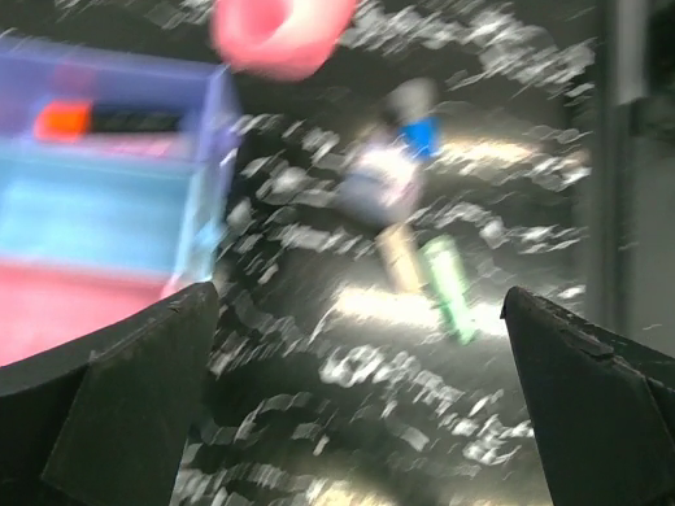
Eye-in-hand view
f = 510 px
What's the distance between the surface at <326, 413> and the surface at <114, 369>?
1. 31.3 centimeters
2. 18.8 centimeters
1

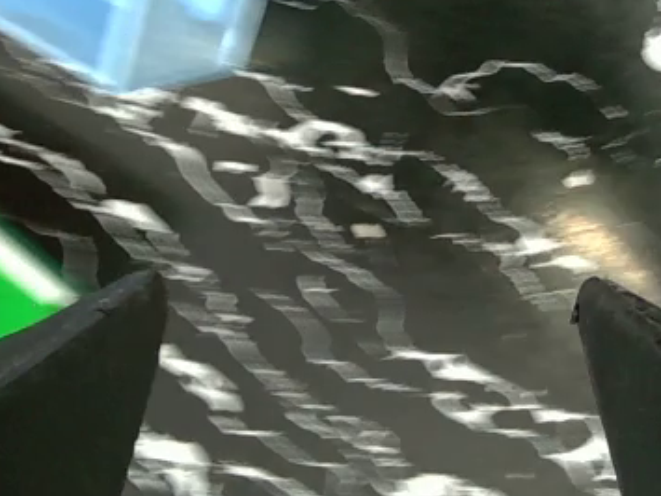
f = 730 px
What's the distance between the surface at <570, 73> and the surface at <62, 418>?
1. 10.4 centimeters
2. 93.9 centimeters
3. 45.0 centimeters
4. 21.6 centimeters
4

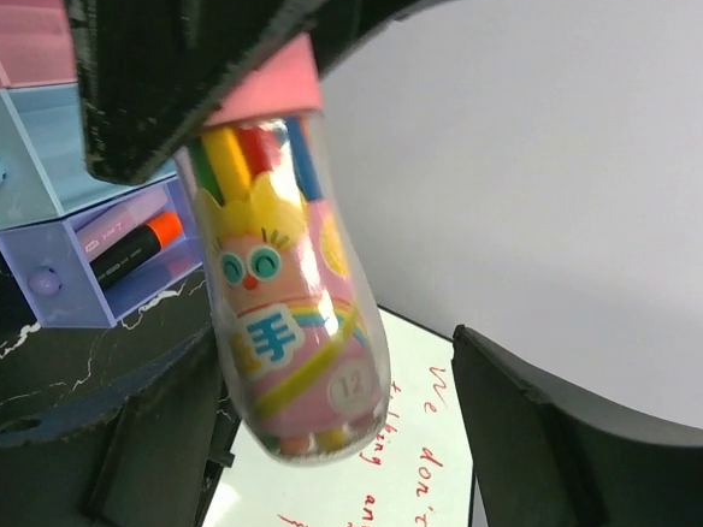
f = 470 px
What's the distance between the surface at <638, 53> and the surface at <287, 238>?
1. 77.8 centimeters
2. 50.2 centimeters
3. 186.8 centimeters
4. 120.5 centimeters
2

